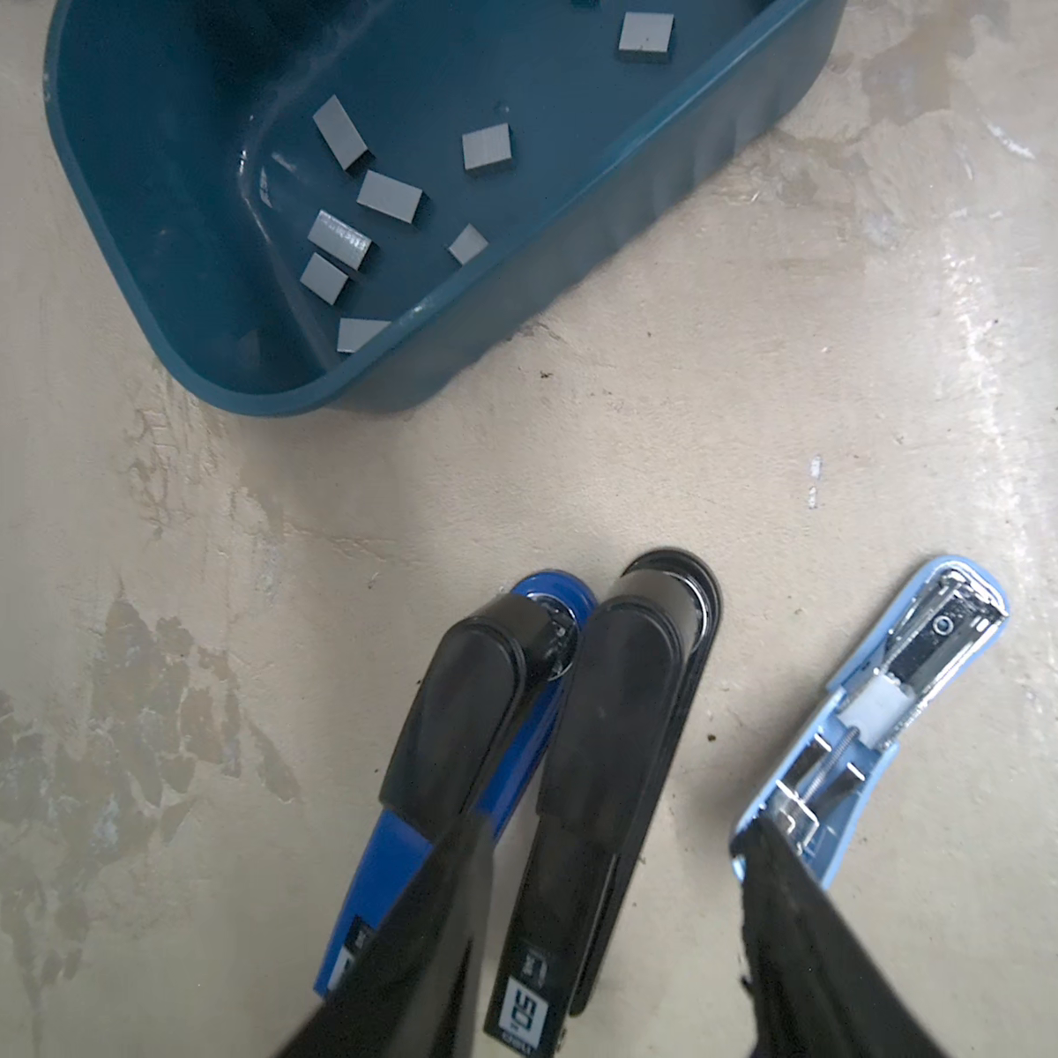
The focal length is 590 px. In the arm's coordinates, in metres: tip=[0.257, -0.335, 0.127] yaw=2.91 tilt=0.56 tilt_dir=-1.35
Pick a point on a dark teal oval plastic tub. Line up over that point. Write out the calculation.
Dark teal oval plastic tub: at (189, 90)
Where the gripper would land: (665, 736)
Error right in the picture ≈ -0.178 m
Error up in the picture ≈ 0.202 m
Picture right, in the arm's axes = (cos(yaw), sin(yaw)) = (cos(2.91), sin(2.91)) = (-0.973, 0.230)
Picture up, in the arm's axes = (-sin(yaw), cos(yaw)) = (-0.230, -0.973)
Move = error right × picture right + error up × picture up = -0.178 × (-0.973, 0.230) + 0.202 × (-0.230, -0.973) = (0.127, -0.237) m
Target = tip + move = (0.257, -0.335) + (0.127, -0.237) = (0.384, -0.572) m
Length of the move = √(0.127² + (-0.237)²) = 0.269 m
Lined up before the move (within 0.02 m)? 0.269 ≥ 0.02, so no
